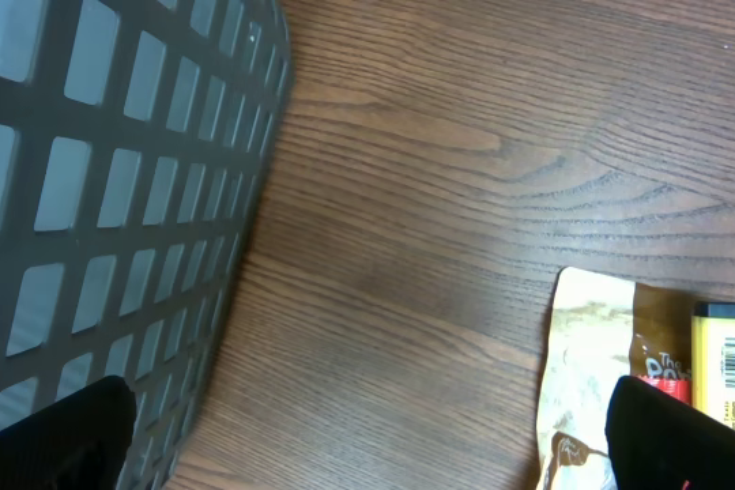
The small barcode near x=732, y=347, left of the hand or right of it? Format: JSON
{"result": "right"}
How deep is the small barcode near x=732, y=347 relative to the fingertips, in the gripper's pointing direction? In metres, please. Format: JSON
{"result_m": 0.105}
